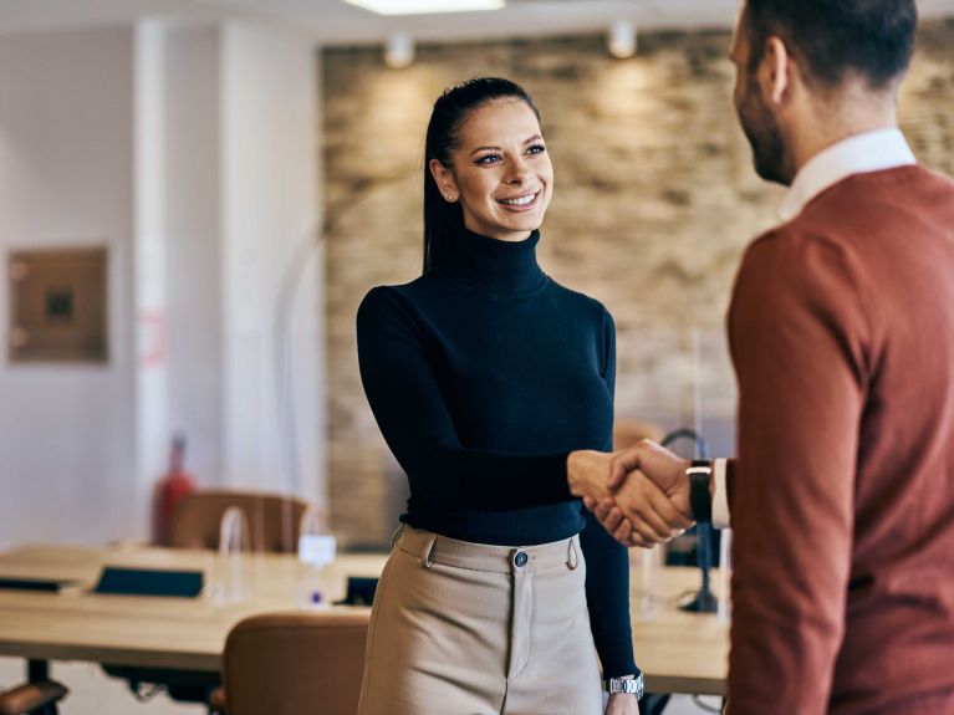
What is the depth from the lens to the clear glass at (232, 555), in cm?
337.9
